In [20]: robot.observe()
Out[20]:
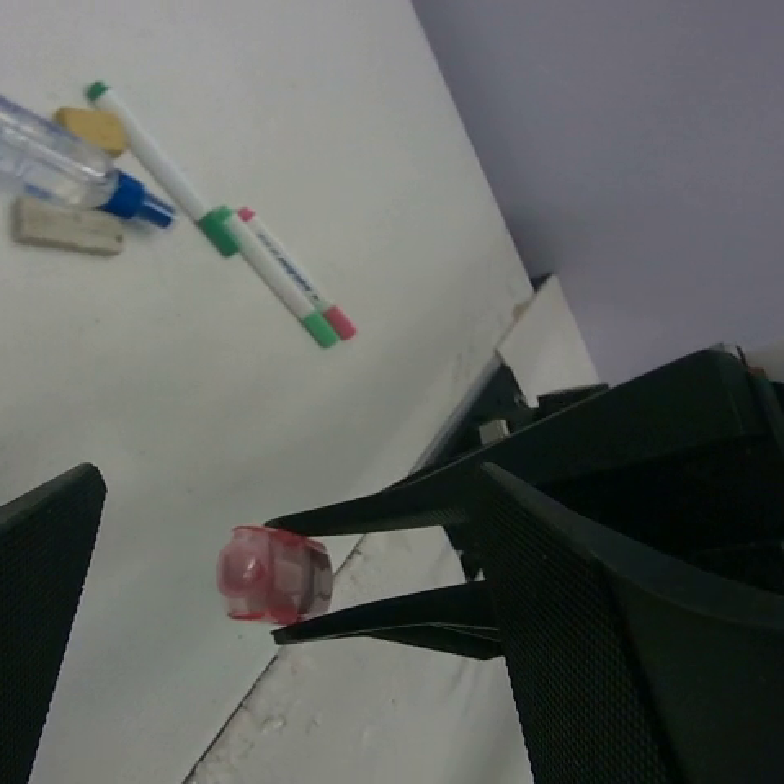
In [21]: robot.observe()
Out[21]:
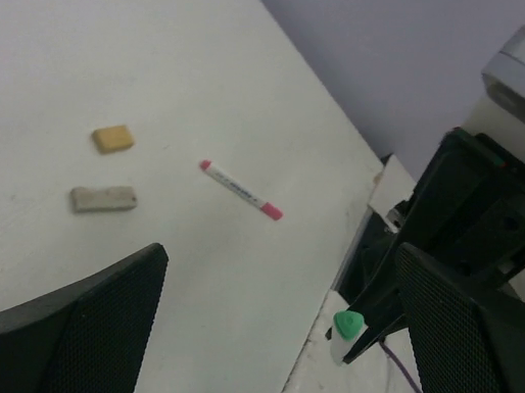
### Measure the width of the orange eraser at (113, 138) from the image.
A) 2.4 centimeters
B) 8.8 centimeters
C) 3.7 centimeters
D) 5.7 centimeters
C)

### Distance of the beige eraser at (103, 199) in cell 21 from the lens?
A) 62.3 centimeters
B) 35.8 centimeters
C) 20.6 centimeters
B)

